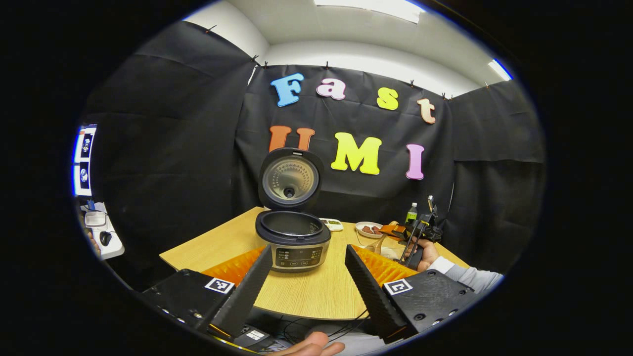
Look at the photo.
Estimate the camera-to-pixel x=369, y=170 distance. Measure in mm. 1062
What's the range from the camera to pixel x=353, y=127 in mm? 1069
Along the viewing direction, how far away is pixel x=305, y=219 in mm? 549
